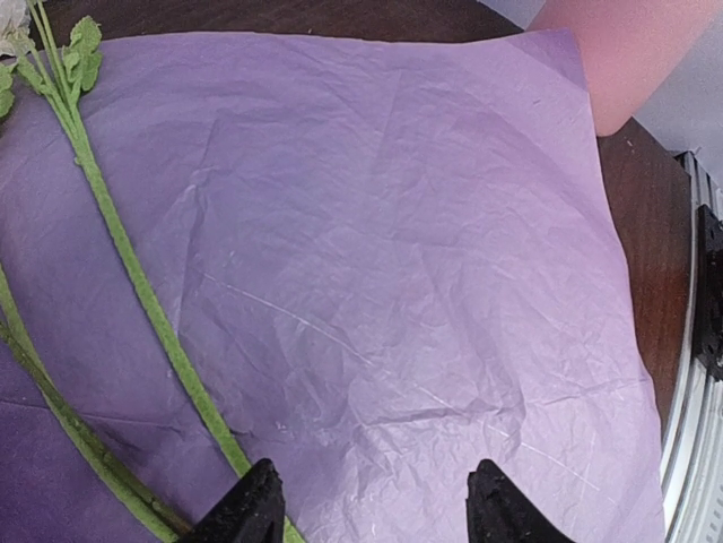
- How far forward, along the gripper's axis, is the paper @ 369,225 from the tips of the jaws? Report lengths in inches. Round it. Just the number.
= 5
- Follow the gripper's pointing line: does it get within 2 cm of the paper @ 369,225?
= No.
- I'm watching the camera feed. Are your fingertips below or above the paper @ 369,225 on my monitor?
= Below.
